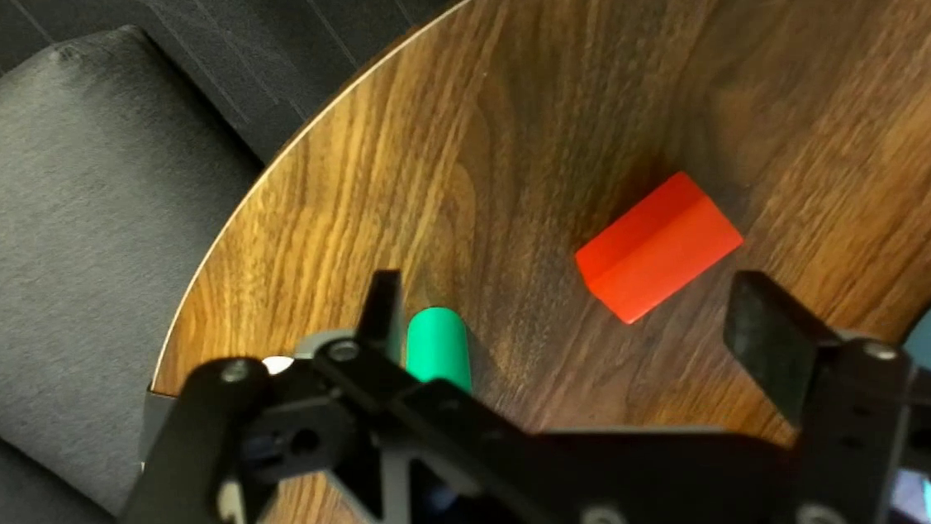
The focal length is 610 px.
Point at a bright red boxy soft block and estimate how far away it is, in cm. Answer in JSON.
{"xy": [671, 237], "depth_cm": 24.1}
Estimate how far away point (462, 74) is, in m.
0.237
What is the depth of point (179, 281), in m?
1.003
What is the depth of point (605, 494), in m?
0.072
